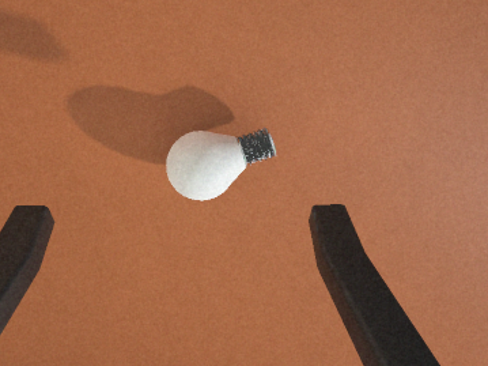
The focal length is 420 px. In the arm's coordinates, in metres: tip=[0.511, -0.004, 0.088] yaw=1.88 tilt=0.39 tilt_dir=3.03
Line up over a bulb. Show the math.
Bulb: pixel (214, 161)
Where the gripper would land: (176, 179)
Gap right in the image ≈ 0.014 m
Gap up in the image ≈ 0.007 m
Image right, in the arm's axes = (cos(yaw), sin(yaw)) = (cos(1.88), sin(1.88)) = (-0.304, 0.953)
Image up, in the arm's axes = (-sin(yaw), cos(yaw)) = (-0.953, -0.304)
Move = gap right * image right + gap up * image up = 0.014 * (-0.304, 0.953) + 0.007 * (-0.953, -0.304) = (-0.011, 0.011) m
Target = tip + move = (0.511, -0.004) + (-0.011, 0.011) = (0.500, 0.007) m
Length of the move = sqrt((-0.011)^2 + 0.011^2) = 0.016 m
Already lined up (within 0.02 m)? 0.016 < 0.02, so yes
